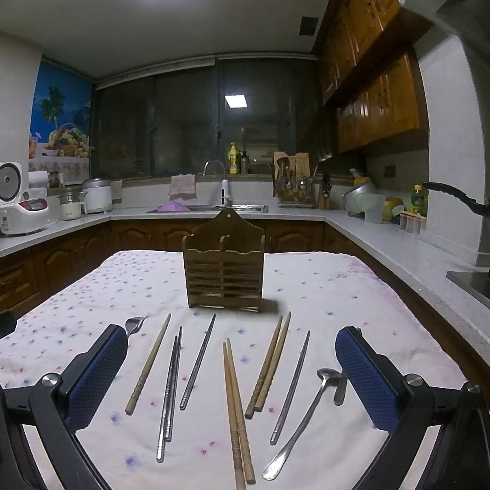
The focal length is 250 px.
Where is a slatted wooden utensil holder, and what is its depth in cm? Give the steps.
Position in the image: (224, 260)
Edges: (222, 209), (224, 307)
Apparent size = √((224 - 222)² + (307 - 209)²) = 98 px
Physical size ≈ 19.0 cm
Distance = focal length × physical size / apparent size = 250 × 19.0 / 98 = 48.5 cm
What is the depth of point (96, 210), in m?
1.735
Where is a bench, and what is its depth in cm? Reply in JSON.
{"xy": [306, 268], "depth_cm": 66.6}
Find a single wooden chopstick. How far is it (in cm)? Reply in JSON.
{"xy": [148, 366], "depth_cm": 30.5}
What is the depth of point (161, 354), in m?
0.332
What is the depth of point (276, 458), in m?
0.172
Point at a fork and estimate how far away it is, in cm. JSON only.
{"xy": [134, 325], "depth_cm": 39.2}
